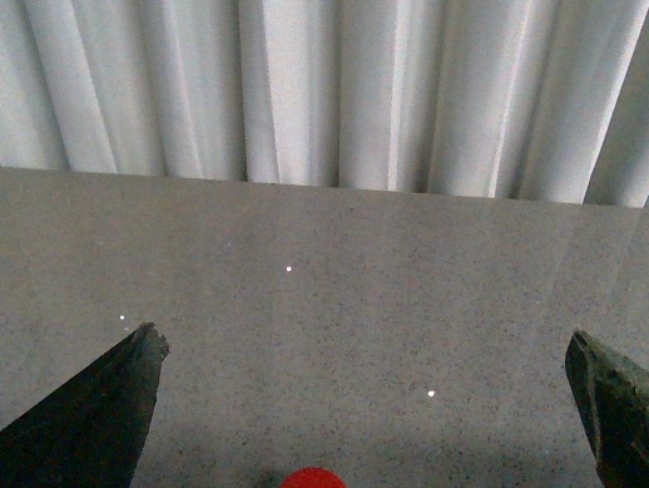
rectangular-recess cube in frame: NO
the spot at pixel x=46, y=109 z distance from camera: 72 cm
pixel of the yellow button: Not found
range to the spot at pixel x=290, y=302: 50 cm
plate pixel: Not in frame
